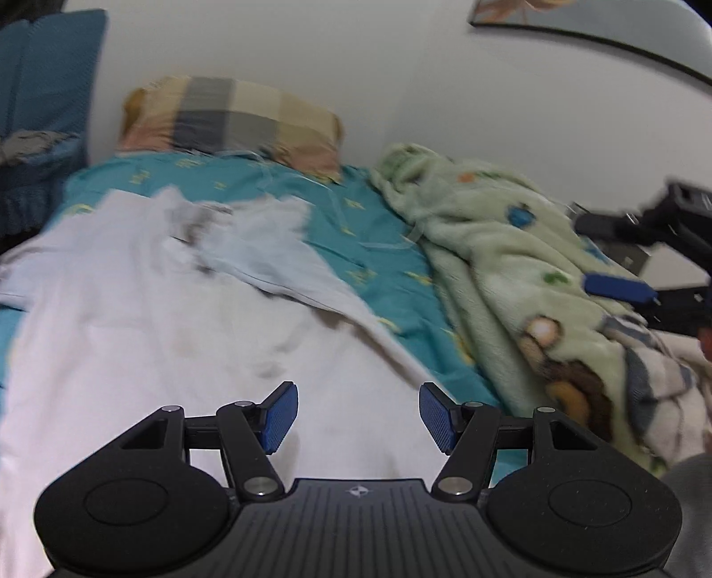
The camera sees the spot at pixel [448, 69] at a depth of 1029 mm.
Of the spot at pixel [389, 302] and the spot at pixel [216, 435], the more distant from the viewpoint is the spot at pixel [389, 302].
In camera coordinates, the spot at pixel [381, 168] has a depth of 949 mm.
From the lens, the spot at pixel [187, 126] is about 777 mm away.
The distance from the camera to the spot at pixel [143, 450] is 62 mm.
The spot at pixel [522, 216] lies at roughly 494 mm from the camera.
